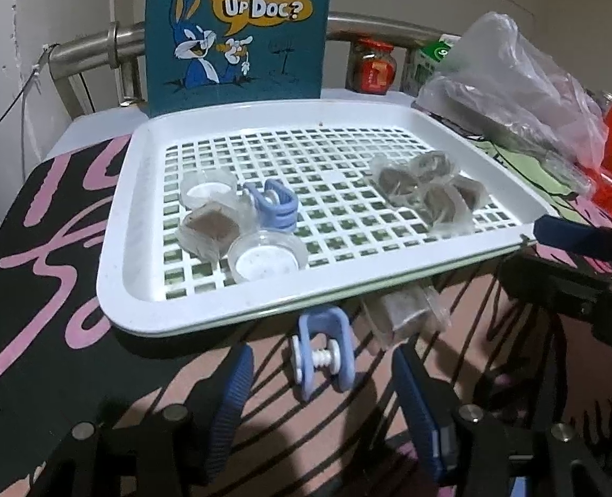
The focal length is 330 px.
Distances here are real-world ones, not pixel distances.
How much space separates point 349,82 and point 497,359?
0.553 meters

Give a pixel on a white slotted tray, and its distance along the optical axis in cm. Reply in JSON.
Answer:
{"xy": [274, 305], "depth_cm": 12.9}

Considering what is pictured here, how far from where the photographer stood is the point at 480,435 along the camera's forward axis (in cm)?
6.1

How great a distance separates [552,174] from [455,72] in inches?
8.96

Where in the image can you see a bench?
(34, 331)

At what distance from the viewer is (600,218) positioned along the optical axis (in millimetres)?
290

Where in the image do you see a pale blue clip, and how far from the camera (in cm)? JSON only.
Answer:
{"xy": [272, 210], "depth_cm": 18.6}

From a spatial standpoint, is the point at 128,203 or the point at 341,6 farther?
the point at 341,6

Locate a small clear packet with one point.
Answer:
(404, 318)

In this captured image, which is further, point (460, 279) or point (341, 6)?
point (341, 6)

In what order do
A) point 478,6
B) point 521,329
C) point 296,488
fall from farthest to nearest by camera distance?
point 478,6
point 521,329
point 296,488

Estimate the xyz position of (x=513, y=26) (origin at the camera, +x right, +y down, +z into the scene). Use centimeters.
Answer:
(28.4, -32.1, 31.1)

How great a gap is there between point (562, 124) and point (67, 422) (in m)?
0.621

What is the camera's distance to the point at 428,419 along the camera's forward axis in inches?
2.92

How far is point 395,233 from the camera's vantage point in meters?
0.208

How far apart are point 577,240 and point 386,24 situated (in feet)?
1.899

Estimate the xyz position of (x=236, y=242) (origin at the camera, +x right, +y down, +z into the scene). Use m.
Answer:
(-0.038, -0.004, 0.175)

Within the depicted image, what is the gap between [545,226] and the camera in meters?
0.158

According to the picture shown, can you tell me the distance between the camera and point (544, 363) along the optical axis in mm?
148

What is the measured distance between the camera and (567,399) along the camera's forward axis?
0.128 metres

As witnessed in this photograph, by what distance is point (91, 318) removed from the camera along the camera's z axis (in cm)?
15.3
